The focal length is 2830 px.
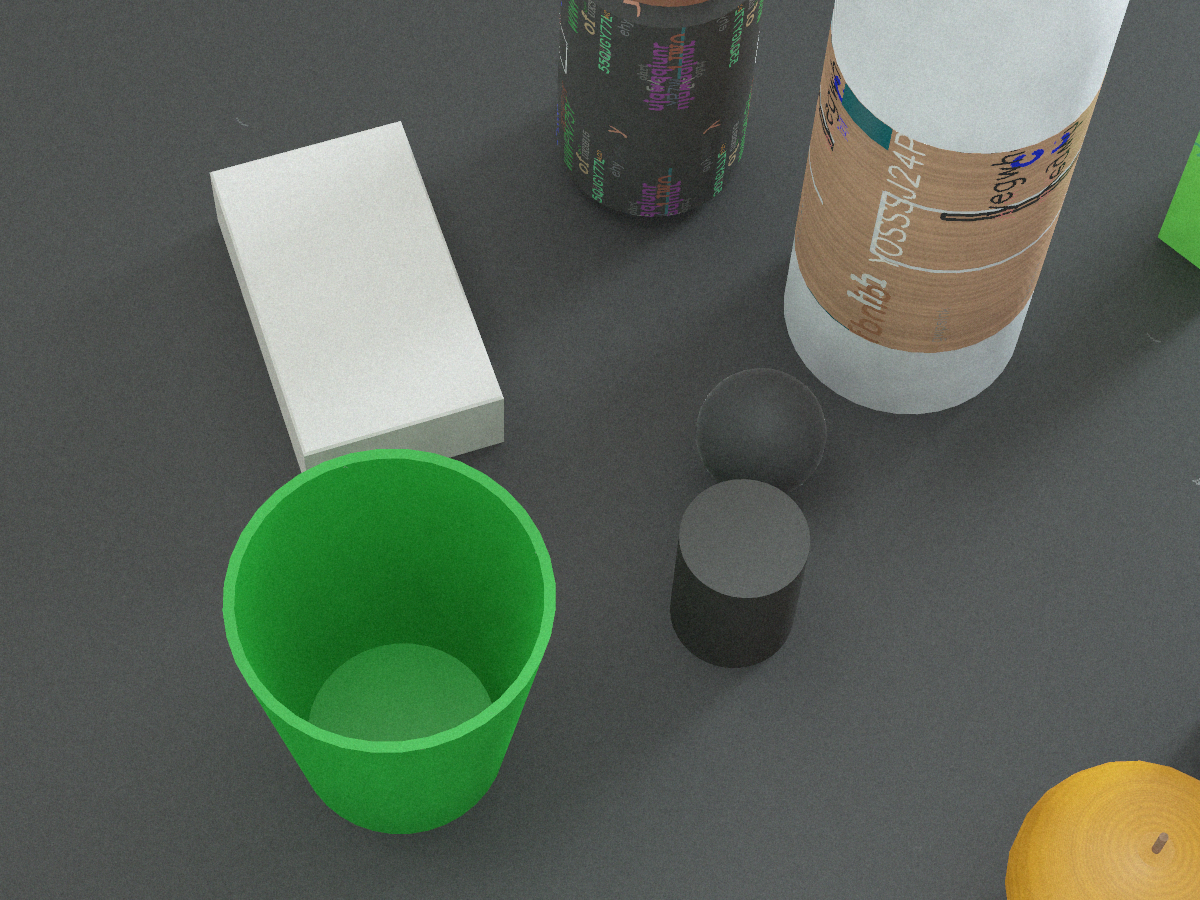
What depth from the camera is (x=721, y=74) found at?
85.1cm

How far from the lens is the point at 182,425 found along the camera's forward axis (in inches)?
34.65

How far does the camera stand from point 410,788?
2.517ft

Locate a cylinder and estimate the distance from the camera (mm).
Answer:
(738, 572), 806 mm

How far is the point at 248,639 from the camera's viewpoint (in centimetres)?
75.7

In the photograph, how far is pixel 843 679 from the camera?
84.8 centimetres

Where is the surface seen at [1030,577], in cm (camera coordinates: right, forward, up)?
(13.1, 86.5, -3.9)

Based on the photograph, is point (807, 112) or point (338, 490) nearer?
point (338, 490)

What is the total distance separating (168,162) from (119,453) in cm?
10.7

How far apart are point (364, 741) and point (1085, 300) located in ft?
1.012

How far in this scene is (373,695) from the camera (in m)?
0.837

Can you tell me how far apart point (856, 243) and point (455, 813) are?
0.201m

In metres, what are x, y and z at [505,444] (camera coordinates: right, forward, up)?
(-0.029, 0.880, 0.002)

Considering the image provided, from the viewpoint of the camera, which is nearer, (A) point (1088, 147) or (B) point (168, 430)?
(B) point (168, 430)

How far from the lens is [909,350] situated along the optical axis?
853 mm

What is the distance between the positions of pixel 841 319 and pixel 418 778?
201 millimetres

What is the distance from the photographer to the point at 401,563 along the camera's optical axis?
808mm

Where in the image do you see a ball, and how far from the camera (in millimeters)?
[761,429], 842 millimeters

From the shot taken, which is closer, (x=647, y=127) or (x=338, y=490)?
(x=338, y=490)
